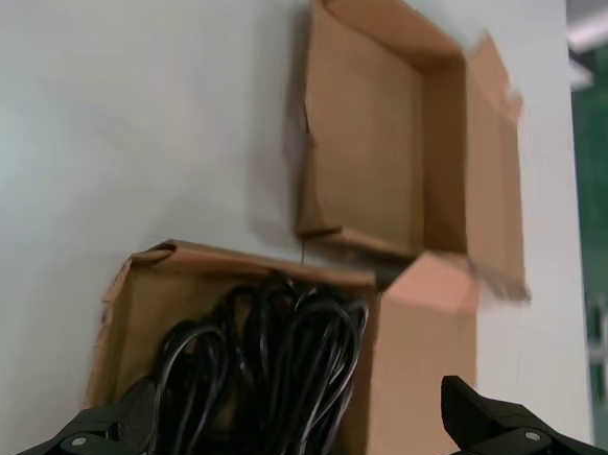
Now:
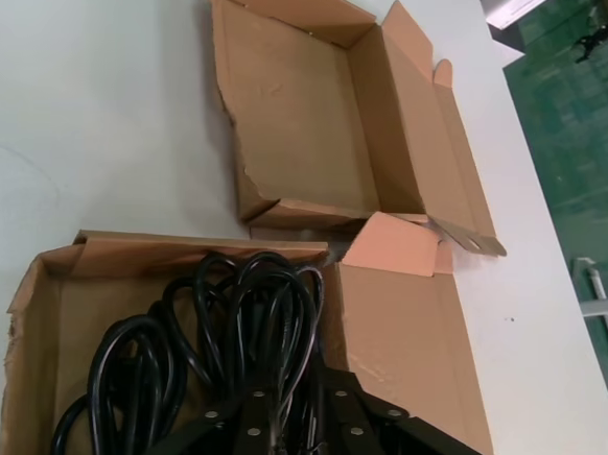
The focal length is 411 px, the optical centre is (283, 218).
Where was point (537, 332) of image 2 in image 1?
[540, 378]
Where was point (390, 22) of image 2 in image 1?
[475, 54]
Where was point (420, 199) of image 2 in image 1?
[464, 240]
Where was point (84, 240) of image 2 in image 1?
[172, 248]
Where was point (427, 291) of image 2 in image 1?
[450, 326]
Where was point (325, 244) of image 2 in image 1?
[372, 276]
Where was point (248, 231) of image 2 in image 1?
[301, 244]
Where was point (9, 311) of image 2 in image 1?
[104, 300]
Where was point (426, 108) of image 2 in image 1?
[489, 145]
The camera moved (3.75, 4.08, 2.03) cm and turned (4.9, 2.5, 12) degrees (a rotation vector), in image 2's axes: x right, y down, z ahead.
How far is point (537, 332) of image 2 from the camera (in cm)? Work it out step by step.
In image 1: (540, 378)
Lens distortion: small
With the camera's turn undone = (540, 378) rotated by (-4.9, -2.5, -12) degrees = (554, 358)
Disparity in y = 358 - 332 = 26 px
Pixels from centre = 358 - 218 = 140 px
Depth = (focal length * move down - pixels from centre * move ahead) / disparity = (411 * 4.08 - 140 * 2.03) / 26 = (1676.88 - 284.2) / 26 = 1392.68 / 26 = 53.6 cm
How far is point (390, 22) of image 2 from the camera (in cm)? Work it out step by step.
In image 1: (475, 54)
Lens distortion: small
With the camera's turn undone = (475, 54) rotated by (-4.9, -2.5, -12) degrees = (415, 63)
Disparity in y = 63 - 22 = 41 px
Pixels from centre = 63 - 218 = -155 px
Depth = (focal length * move down - pixels from centre * move ahead) / disparity = (411 * 4.08 - (-155) * 2.03) / 41 = (1676.88 - (-314.65)) / 41 = 1991.53 / 41 = 48.6 cm
